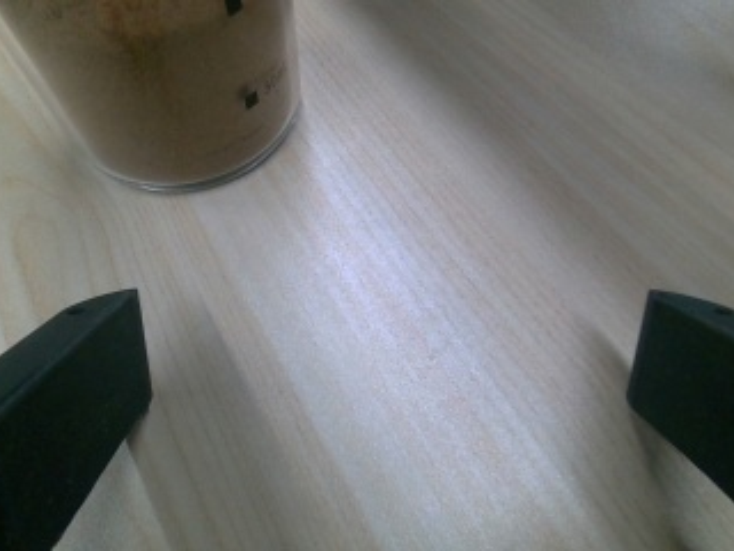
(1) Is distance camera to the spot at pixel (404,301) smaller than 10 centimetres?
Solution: No
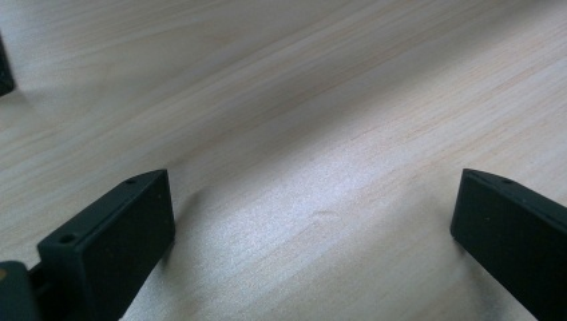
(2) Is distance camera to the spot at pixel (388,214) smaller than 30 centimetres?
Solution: Yes
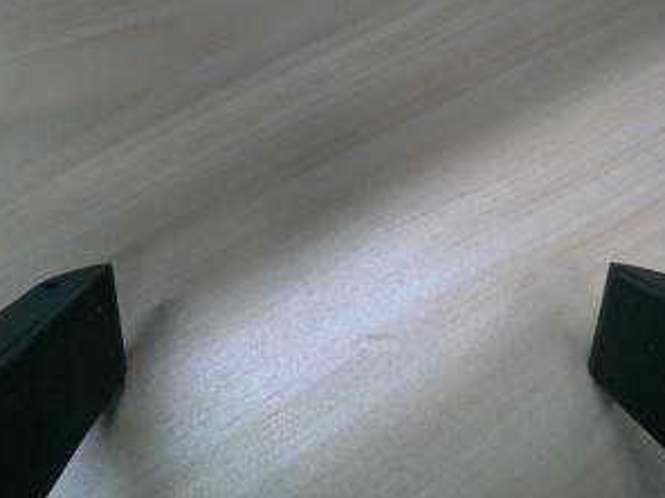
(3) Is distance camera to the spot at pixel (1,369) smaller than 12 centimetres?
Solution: Yes
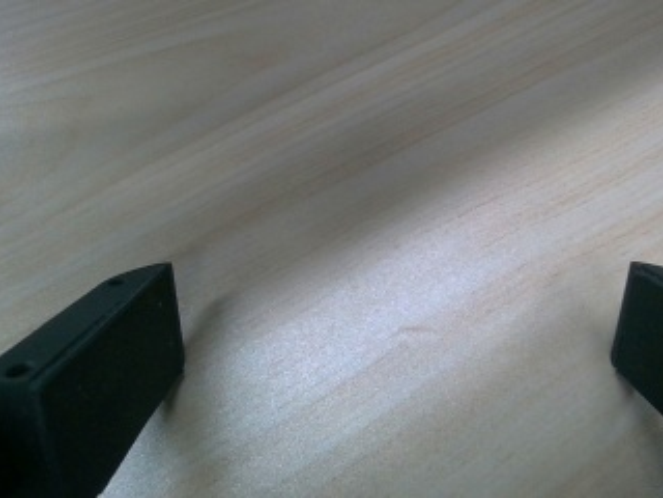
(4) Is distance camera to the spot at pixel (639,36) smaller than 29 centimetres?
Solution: Yes
